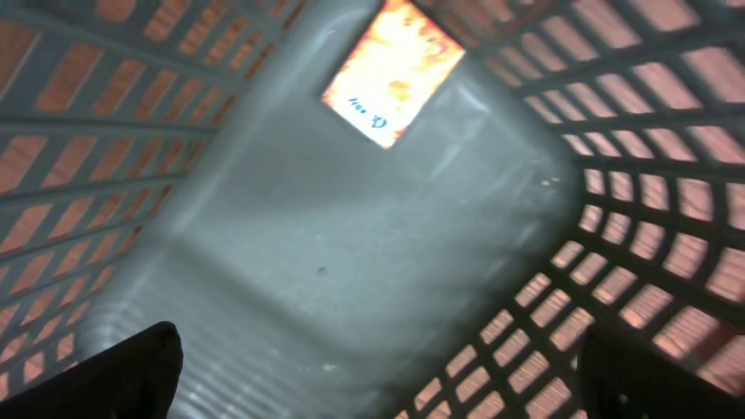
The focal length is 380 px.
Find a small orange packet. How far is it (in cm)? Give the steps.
Location: (395, 72)
Endpoints: (350, 123), (430, 20)
Span in the image = sqrt((430 - 350)^2 + (123 - 20)^2) = 130 px
Real span: about 7.7 cm
Distance from the camera = focal length * real span / span in the image = 380 * 7.7 / 130 = 22.5 cm
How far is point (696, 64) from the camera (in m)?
0.12
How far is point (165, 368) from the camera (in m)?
0.08
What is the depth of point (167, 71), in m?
0.15
